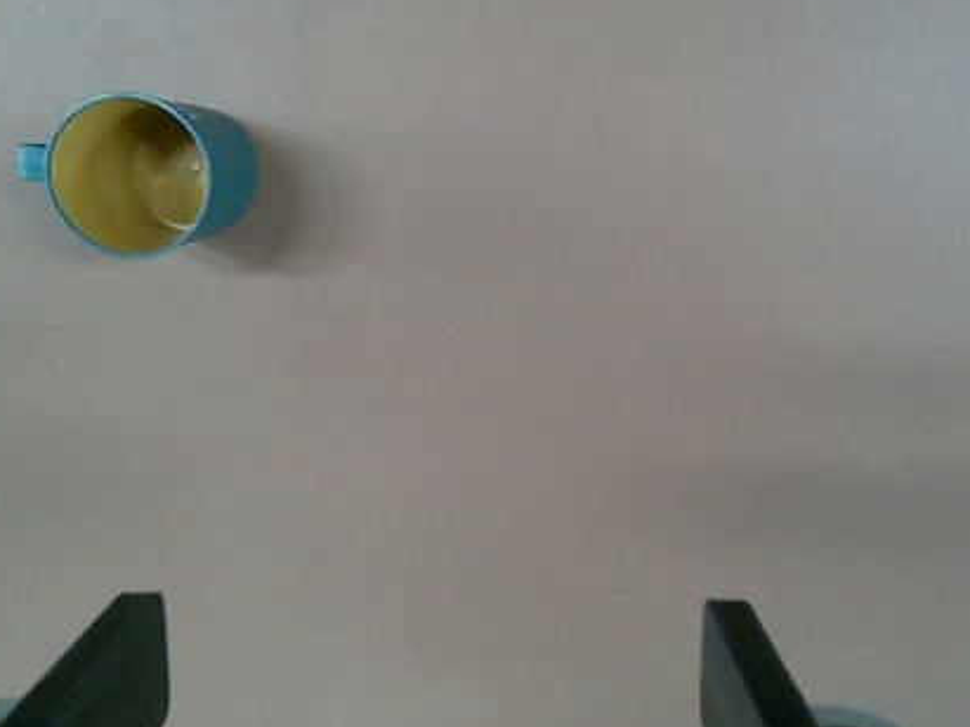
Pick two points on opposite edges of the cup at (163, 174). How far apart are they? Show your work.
True span: about 12.2 cm
Edge pixels: (17, 174), (256, 174)
Span in the image = 256 - 17 = 239 px
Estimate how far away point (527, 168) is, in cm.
53.6
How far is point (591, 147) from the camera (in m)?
0.53
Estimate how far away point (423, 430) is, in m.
0.56
